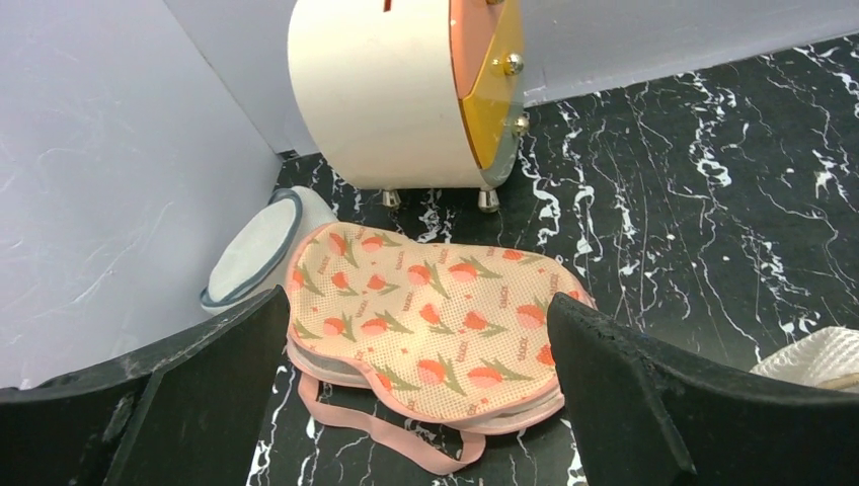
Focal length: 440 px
1. How far must you still advance to be level with the flamingo-patterned pouch located at x=418, y=316? No need to be exact. Say it as you would aloud.
thirteen centimetres
